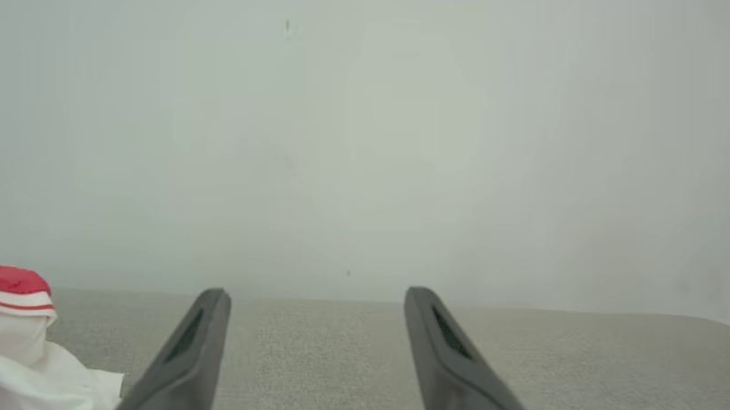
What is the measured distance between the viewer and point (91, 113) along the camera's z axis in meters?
0.516

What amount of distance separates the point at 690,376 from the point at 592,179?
0.433 metres

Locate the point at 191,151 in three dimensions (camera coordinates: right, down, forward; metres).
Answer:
(-0.226, -0.072, 0.568)

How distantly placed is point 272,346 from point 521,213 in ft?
1.861

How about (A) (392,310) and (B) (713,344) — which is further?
(B) (713,344)

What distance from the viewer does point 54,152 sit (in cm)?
51.3

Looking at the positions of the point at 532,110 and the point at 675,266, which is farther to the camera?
the point at 675,266

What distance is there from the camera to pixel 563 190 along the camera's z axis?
0.780 metres

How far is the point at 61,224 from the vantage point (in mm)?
538

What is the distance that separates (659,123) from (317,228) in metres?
0.590

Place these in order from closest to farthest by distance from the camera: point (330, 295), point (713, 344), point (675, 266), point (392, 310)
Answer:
point (392, 310)
point (713, 344)
point (330, 295)
point (675, 266)

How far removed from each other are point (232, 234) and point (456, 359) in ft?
1.893

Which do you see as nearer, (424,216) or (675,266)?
(424,216)

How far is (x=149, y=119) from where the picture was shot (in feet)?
1.775

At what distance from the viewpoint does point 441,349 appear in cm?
8.3

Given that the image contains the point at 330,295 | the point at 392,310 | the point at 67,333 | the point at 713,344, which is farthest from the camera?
the point at 330,295

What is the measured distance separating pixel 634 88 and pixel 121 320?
79.7 centimetres

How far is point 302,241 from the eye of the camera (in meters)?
0.658

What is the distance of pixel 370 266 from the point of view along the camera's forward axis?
0.710m

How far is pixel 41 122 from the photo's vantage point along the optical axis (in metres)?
0.500

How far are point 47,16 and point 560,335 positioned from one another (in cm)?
64.7

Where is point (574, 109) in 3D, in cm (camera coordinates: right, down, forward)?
(31.6, -14.1, 73.7)

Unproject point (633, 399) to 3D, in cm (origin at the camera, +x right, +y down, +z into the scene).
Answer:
(21.0, 15.2, 34.9)
